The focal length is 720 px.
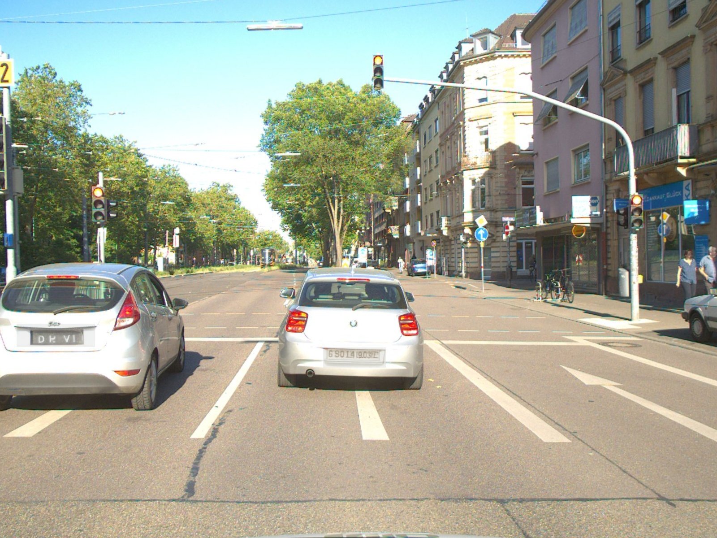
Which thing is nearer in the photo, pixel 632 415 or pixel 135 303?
pixel 135 303

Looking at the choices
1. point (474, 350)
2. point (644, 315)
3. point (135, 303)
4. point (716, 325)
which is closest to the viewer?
point (135, 303)

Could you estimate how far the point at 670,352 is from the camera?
41.8 ft

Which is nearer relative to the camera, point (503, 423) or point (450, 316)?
point (503, 423)

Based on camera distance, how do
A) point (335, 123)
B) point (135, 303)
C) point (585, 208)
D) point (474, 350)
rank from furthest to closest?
1. point (335, 123)
2. point (585, 208)
3. point (474, 350)
4. point (135, 303)

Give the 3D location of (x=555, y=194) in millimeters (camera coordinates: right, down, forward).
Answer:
(9549, -3418, 35238)

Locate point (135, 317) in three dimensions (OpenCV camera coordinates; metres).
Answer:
(-2.20, 0.46, 7.09)

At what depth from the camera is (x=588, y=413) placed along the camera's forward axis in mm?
7641

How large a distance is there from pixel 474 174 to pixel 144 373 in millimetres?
47735

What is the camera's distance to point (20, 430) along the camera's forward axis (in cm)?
643

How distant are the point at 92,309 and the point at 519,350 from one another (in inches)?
317

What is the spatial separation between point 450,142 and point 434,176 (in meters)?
8.73

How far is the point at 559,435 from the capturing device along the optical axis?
6.65m

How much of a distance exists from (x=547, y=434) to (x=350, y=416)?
197 cm

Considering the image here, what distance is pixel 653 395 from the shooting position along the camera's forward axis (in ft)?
28.6

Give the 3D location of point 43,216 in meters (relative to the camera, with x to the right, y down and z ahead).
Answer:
(-31.20, -4.90, 70.93)

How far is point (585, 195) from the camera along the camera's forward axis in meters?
29.1

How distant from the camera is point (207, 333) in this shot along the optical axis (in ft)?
48.4

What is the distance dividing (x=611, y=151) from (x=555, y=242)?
782 centimetres

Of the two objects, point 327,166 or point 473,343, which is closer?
point 473,343

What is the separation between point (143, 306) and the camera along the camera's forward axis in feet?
24.0

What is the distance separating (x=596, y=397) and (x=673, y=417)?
1.13 m

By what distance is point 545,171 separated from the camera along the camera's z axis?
36853 mm
